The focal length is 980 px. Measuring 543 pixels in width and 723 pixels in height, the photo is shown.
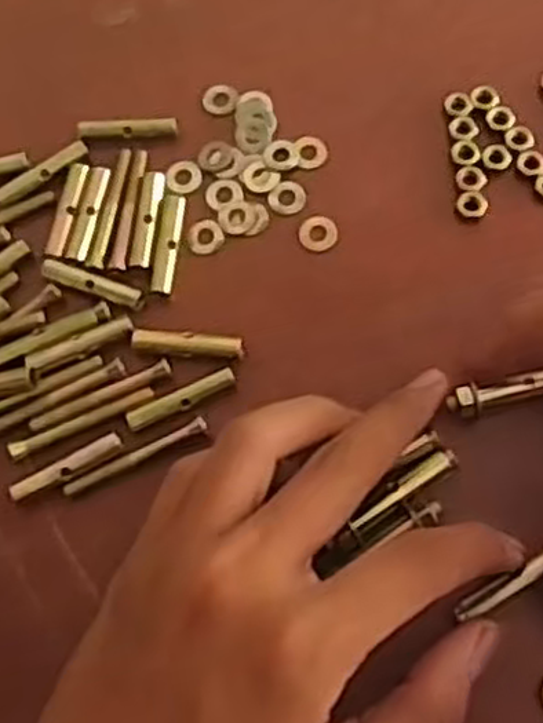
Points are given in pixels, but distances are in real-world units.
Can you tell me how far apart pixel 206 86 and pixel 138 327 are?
0.10 metres

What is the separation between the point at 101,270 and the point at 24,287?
0.03m

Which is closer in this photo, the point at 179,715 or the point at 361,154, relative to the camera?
the point at 179,715

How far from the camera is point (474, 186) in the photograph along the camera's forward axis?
13.39 inches

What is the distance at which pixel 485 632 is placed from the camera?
0.29 meters

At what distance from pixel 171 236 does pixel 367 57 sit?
4.07 inches

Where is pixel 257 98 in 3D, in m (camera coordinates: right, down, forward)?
(-0.006, -0.100, 0.362)

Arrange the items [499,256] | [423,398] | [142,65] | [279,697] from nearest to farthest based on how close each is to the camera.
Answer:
[279,697], [423,398], [499,256], [142,65]

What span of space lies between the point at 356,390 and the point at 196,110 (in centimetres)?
12.4

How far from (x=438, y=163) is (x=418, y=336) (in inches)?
2.59

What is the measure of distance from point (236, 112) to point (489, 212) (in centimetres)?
10.2

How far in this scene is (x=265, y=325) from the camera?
0.33 m

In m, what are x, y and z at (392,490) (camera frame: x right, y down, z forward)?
(0.037, 0.039, 0.306)

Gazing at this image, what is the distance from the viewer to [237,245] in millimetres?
345

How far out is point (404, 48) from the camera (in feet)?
1.19

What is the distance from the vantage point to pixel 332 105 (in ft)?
1.17

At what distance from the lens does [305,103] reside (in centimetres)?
35.9

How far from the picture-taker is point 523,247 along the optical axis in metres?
0.34

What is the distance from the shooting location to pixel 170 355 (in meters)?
0.33

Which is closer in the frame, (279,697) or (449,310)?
(279,697)

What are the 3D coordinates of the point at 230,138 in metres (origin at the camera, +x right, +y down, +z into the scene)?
(-0.015, -0.083, 0.358)

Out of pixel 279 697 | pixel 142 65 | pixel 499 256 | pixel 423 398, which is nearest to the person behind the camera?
pixel 279 697

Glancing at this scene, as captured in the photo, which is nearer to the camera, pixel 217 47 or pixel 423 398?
pixel 423 398
